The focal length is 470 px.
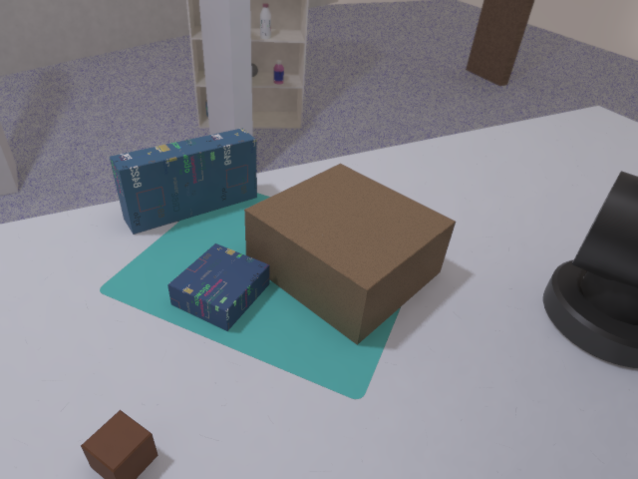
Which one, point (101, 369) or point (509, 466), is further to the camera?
point (101, 369)

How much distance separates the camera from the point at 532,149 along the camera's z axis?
0.847m

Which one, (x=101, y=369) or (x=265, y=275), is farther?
(x=265, y=275)

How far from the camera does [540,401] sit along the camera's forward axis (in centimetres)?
42.7

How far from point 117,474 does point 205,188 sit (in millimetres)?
357

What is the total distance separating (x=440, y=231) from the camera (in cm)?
49.4

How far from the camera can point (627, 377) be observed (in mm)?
456

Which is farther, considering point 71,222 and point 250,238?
point 71,222

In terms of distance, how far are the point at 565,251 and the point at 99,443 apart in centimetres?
56.9

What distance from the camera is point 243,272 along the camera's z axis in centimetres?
49.0

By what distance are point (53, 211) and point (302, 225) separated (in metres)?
1.727

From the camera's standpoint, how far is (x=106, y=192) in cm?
198.9

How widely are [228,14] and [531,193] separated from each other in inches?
55.21

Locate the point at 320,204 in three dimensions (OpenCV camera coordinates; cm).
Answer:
(0.2, -3.9, 51.9)

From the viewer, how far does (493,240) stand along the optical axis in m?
0.618

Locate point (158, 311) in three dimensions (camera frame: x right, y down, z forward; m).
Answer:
(-0.166, 0.074, 0.479)

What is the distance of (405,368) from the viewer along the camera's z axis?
446mm
